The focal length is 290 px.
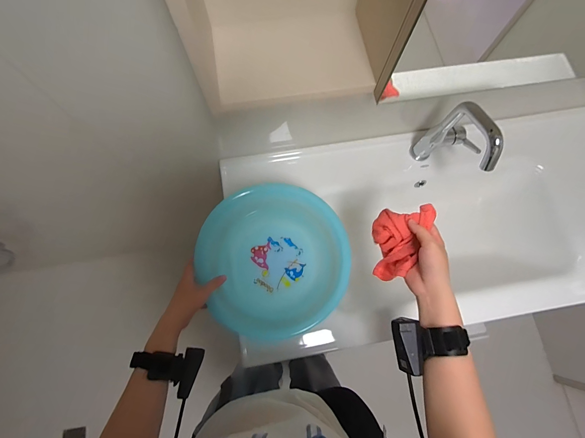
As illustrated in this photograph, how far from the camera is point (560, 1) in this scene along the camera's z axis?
1086 millimetres

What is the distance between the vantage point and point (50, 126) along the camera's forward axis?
883 millimetres

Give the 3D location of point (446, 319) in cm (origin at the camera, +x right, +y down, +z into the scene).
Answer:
(20.7, 13.5, 38.9)

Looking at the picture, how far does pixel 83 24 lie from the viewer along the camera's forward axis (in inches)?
30.15

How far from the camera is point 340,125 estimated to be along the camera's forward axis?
2.332ft

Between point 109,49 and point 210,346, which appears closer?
point 109,49

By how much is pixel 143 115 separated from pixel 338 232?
0.924m

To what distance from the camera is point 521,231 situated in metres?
0.751

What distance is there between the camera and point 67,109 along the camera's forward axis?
0.880 m

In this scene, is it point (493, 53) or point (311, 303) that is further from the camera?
point (493, 53)

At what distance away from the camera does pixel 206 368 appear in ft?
4.221

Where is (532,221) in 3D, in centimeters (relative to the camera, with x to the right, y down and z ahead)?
(61.9, 0.6, 74.6)

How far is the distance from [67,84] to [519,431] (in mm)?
2521

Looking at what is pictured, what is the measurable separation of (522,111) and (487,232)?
0.334 meters

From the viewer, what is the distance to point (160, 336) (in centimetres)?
44.1

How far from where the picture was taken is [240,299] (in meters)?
0.617

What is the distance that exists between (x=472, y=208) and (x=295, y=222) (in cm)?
52.5

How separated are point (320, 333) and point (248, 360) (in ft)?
0.530

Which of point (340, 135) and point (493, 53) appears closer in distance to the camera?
point (340, 135)

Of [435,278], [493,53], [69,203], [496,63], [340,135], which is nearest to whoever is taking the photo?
[435,278]

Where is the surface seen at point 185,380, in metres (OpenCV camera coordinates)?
(-0.165, 0.249, 0.446)

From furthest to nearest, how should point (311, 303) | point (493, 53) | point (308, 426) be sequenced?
1. point (493, 53)
2. point (311, 303)
3. point (308, 426)

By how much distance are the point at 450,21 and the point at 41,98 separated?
7.453ft
